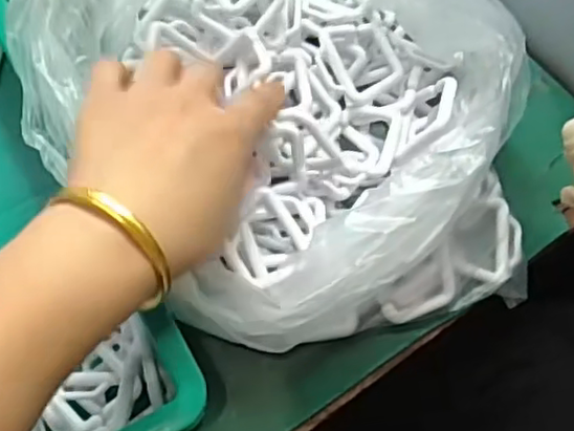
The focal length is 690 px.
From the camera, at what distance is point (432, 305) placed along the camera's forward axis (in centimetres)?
40.9

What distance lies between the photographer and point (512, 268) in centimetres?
41.9

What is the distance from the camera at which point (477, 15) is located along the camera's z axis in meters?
0.39

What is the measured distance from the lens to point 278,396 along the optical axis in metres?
0.41

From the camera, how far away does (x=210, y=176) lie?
1.002 ft

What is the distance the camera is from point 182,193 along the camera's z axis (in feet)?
0.96

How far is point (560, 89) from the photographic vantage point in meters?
0.48

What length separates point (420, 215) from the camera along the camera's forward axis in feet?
1.19

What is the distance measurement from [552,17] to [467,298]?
197 millimetres

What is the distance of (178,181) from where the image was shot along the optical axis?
29.3cm

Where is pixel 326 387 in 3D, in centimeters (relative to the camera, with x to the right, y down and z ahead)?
(2.3, 10.3, 41.0)

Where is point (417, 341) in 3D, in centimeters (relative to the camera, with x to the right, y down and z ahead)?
(7.8, 7.6, 41.6)

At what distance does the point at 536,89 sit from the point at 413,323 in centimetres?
19.1

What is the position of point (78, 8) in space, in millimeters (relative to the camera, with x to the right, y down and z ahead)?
(-110, -107, 362)
